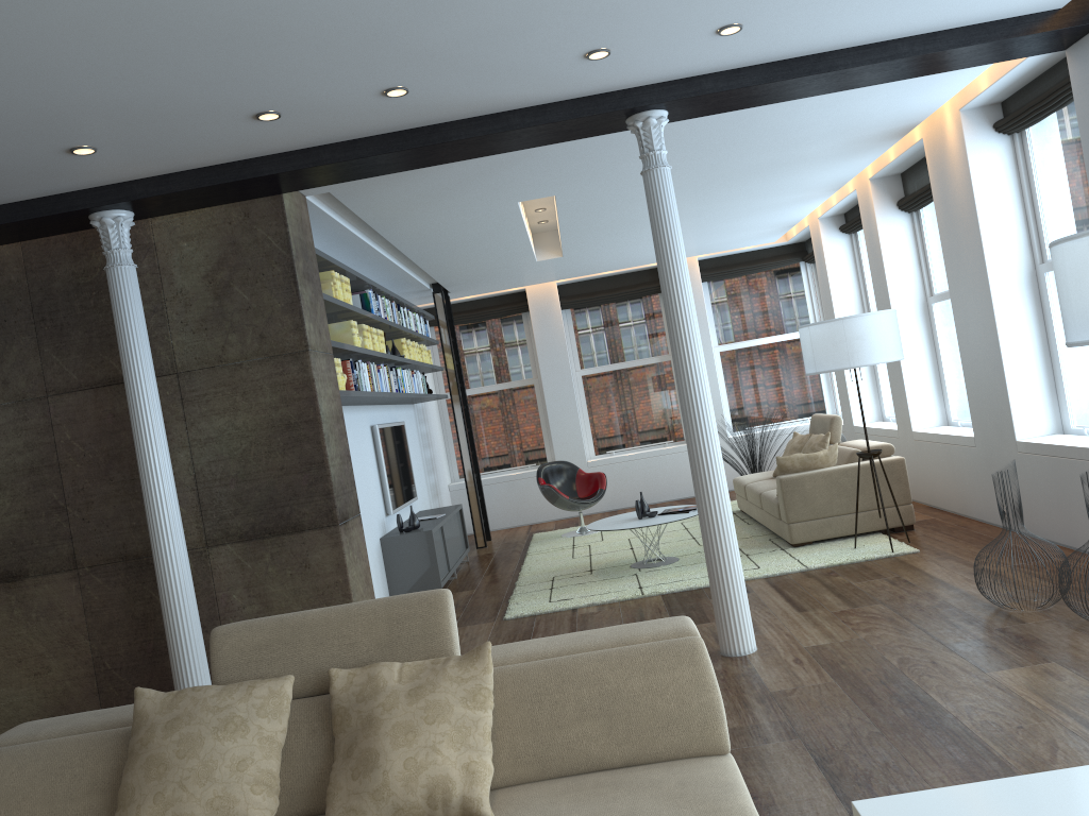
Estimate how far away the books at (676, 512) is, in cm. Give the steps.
Opposite edges: (657, 514), (695, 510)
Physical size ≈ 32.0 cm
Size in the image = √((695 − 657)² + (514 − 510)²) = 38 px
Focal length ≈ 940 px
Depth = focal length × physical size / size in the image = 940 × 32.0 / 38 = 791.6 cm
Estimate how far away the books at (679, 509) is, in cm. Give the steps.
Opposite edges: (657, 514), (694, 510)
Physical size ≈ 31.6 cm
Size in the image = √((694 − 657)² + (514 − 510)²) = 37 px
Depth = focal length × physical size / size in the image = 940 × 31.6 / 37 = 802.8 cm
